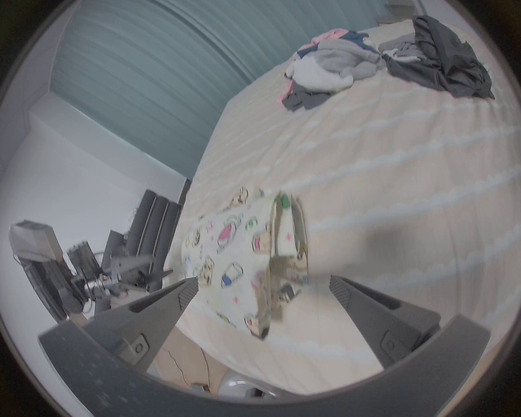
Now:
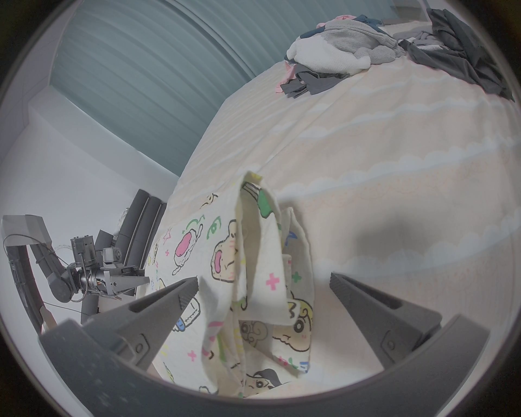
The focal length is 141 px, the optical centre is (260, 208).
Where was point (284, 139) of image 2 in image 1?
[286, 149]
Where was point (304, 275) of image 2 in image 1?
[301, 229]
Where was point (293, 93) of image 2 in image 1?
[292, 107]
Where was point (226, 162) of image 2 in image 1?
[241, 164]
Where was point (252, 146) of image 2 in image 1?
[262, 152]
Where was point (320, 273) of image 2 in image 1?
[310, 227]
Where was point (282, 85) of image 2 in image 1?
[283, 101]
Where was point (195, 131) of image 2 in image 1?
[198, 132]
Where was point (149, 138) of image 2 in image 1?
[154, 140]
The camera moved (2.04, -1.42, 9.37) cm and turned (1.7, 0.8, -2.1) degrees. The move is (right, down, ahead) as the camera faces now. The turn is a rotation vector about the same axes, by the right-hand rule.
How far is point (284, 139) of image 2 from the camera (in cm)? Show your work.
In image 1: (286, 149)
Lens distortion: small
With the camera's turn undone = (286, 149) rotated by (-1.7, -0.8, 2.1) degrees = (286, 155)
Parallax in y = 155 - 139 = 16 px
Pixels from centre = 155 - 208 = -53 px
Depth = (focal length * move down - pixels from centre * move ahead) / parallax = (141 * (-1.42) - (-53) * 9.37) / 16 = (-200.22 - (-496.61)) / 16 = 296.39 / 16 = 18.5 cm
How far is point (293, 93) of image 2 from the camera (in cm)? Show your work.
In image 1: (292, 107)
Lens distortion: too large to triangulate
Estimated depth: about 25.3 cm
